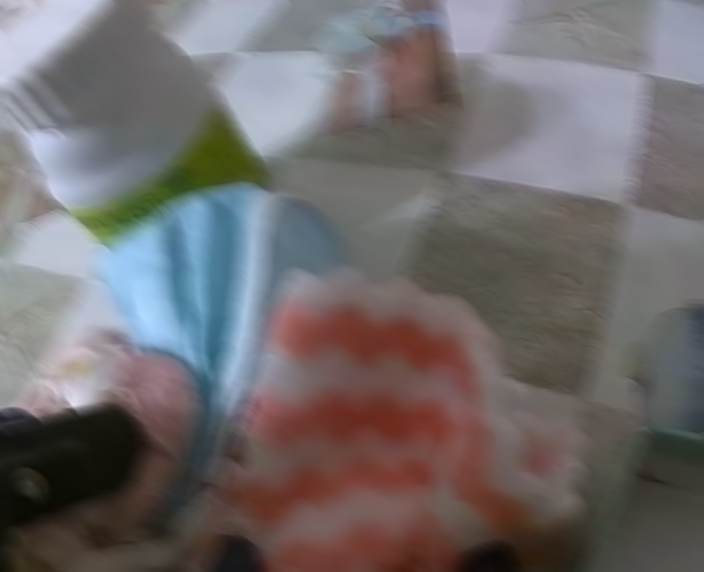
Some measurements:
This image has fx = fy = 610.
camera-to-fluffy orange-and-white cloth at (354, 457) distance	11.3 cm
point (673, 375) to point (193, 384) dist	12.2 cm
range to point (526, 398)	15.3 cm
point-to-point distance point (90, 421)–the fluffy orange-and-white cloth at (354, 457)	5.4 cm
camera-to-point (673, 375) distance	14.4 cm
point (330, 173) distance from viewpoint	21.8 cm
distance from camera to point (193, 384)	13.5 cm
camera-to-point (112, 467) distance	11.2 cm
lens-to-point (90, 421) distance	11.2 cm
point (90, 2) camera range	13.2 cm
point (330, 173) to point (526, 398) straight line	10.9 cm
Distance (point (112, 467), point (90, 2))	11.3 cm
